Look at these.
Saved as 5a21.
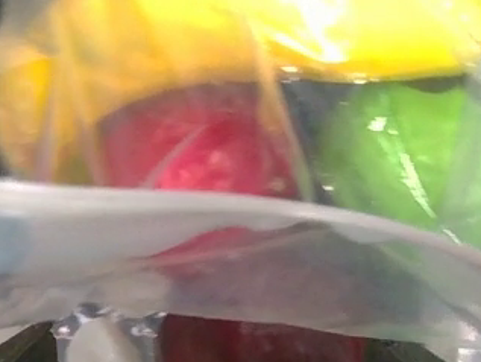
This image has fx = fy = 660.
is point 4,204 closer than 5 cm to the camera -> no
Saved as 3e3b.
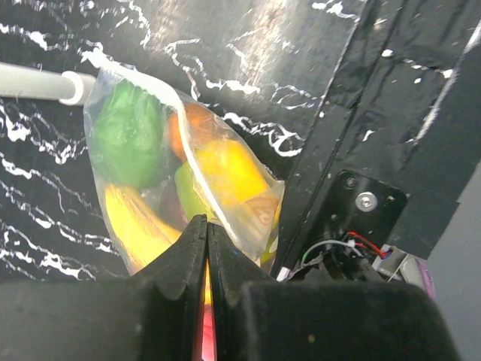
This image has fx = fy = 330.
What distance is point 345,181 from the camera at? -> approximately 34.5 cm
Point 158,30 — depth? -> approximately 34.9 cm
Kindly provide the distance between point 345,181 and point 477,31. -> approximately 16.8 cm
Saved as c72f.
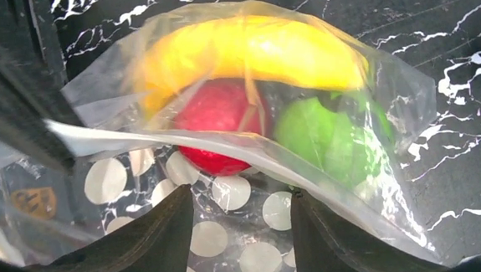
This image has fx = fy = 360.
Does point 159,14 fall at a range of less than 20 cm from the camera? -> no
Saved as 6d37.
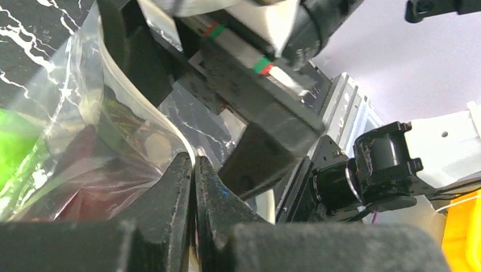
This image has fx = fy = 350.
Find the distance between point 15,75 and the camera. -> approximately 28.8 cm
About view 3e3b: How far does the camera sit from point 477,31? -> approximately 29.7 cm
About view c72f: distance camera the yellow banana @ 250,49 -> approximately 21.1 cm
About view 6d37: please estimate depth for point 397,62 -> approximately 66.5 cm
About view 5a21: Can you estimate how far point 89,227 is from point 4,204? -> approximately 1.0 cm
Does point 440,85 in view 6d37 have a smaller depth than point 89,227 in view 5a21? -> no
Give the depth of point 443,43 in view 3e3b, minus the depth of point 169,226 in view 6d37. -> 23.1 cm
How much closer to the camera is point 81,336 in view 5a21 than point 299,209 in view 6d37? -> 19.3 cm
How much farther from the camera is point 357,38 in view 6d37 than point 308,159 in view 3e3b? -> 31.0 cm
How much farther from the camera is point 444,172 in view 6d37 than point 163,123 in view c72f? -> 14.7 cm
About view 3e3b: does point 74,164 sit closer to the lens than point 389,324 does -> no
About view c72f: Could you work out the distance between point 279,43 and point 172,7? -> approximately 16.6 cm
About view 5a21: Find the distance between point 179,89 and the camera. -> approximately 18.5 cm
